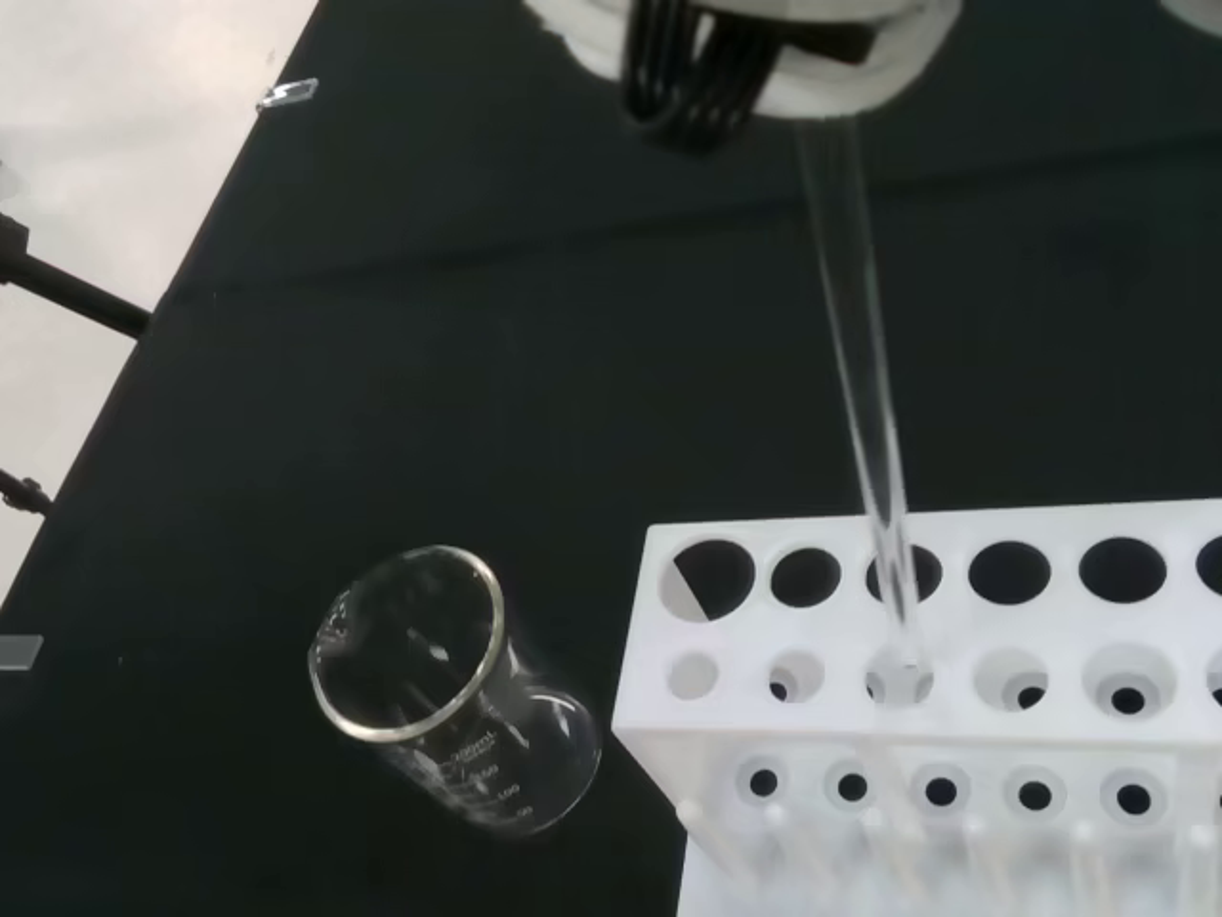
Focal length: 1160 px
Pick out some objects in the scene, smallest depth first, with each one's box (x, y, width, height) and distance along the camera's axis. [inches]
1. white test tube rack: [613, 501, 609, 416], 11.8 in
2. clear glass beaker: [309, 546, 292, 291], 16.5 in

